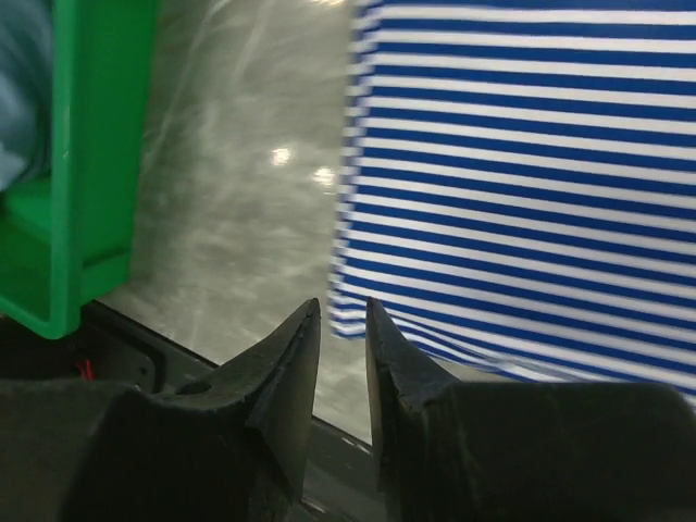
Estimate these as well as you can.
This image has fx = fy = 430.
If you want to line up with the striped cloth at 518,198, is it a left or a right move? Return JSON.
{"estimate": "right"}
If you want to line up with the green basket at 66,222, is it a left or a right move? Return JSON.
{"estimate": "left"}
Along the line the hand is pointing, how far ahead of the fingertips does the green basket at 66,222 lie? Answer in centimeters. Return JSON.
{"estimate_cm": 7.4}
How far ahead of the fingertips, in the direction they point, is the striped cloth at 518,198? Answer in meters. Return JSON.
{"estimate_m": 0.068}
